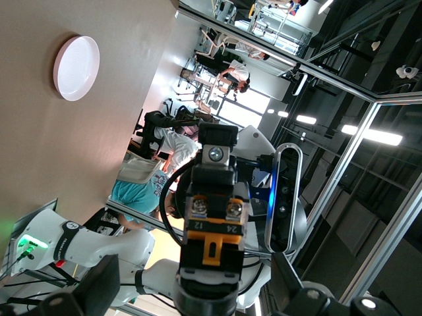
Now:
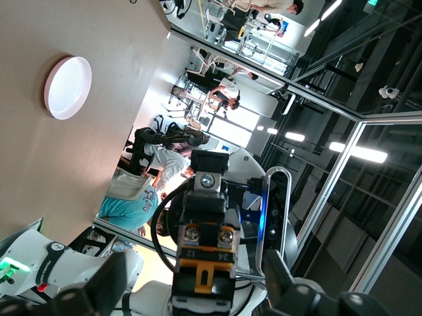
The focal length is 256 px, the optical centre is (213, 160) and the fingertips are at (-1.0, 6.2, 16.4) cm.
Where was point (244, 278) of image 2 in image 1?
[253, 255]
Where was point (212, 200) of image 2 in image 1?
[221, 172]
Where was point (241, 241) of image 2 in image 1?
[250, 218]
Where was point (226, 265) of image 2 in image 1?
[234, 238]
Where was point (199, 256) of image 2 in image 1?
[207, 229]
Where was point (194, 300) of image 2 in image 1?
[202, 272]
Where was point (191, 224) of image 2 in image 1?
[199, 196]
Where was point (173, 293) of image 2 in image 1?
[181, 265]
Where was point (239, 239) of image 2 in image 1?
[247, 214]
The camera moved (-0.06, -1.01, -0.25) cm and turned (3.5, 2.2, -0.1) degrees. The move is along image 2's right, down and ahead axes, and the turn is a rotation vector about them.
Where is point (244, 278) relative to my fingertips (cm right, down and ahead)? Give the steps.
Match in image 1: (253, 255)
Lens distortion: small
Corrected for the turn = (253, 255) rotated by (-3.5, -2.2, 0.1) degrees = (244, 273)
Parallax in y = 273 - 278 = -5 px, too small to triangulate
Depth by eye: about 32.7 cm
Right of the camera: about 4.1 cm
Down from the camera: about 15.2 cm
From the fingertips = (right, down, depth) - fingertips = (4.1, 15.2, 32.7) - (-1.0, 6.2, 16.4) = (5.1, 9.0, 16.3) cm
Between the fingers? no
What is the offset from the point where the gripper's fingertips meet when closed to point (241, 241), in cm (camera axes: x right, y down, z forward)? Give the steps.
Match in image 1: (250, 218)
Lens distortion: small
Corrected for the turn = (250, 218) rotated by (-3.5, -2.2, 0.1) degrees = (240, 234)
Parallax in y = 234 - 241 = -7 px, too small to triangulate
Depth by eye: about 30.1 cm
Right of the camera = (x - centre x) * depth / focal length = (241 - 213) * 30.1 / 256 = 3.3 cm
Down from the camera = (y - centre y) * depth / focal length = (241 - 160) * 30.1 / 256 = 9.5 cm
From the fingertips = (right, down, depth) - fingertips = (3.3, 9.5, 30.1) - (-1.0, 6.2, 16.4) = (4.3, 3.3, 13.7) cm
Between the fingers? no
